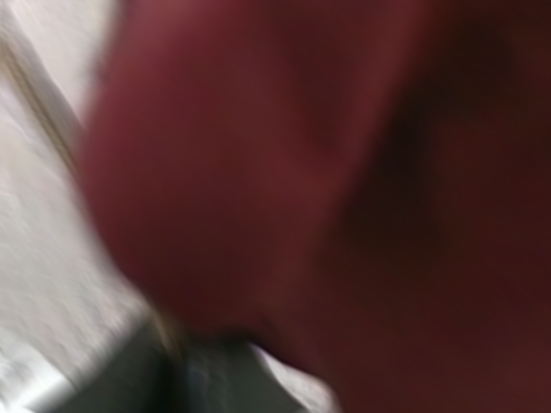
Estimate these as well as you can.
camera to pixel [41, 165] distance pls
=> 150 mm
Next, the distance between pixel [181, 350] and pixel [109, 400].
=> 22 mm
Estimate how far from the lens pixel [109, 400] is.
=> 98 mm
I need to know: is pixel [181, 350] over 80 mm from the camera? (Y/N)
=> Y
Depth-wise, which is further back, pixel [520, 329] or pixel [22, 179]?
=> pixel [22, 179]
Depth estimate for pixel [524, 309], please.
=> 104 mm
